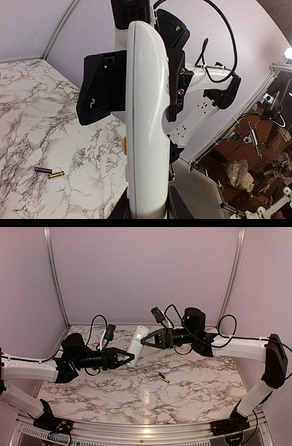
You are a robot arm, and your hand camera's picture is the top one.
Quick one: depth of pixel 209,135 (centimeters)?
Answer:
~76.4 cm
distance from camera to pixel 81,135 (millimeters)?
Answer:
~471 mm
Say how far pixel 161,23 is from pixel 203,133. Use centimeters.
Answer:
~66.2 cm
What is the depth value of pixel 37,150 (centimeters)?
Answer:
~30.9 cm
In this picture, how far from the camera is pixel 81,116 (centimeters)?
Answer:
~9.8 cm
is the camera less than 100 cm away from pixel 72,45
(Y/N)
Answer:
Y
